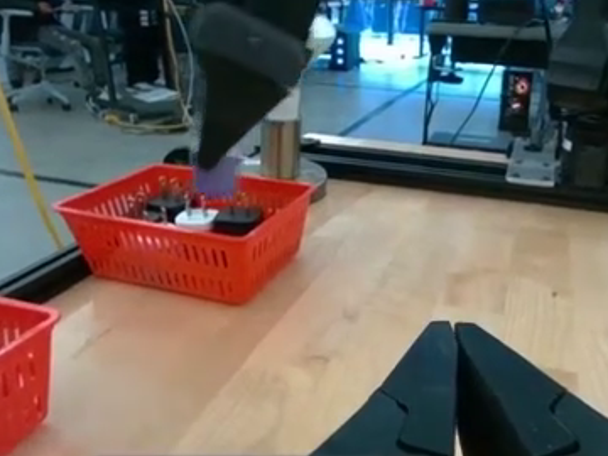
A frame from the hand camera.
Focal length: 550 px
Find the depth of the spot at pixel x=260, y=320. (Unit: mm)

about 367 millimetres

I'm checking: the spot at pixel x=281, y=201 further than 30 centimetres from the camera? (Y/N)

Y

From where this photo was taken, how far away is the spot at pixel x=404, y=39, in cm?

about 434.3 centimetres

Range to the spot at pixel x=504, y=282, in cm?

about 39.7 centimetres

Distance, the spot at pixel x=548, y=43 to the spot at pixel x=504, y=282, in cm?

about 66.2 centimetres

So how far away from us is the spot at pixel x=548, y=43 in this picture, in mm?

about 887 millimetres

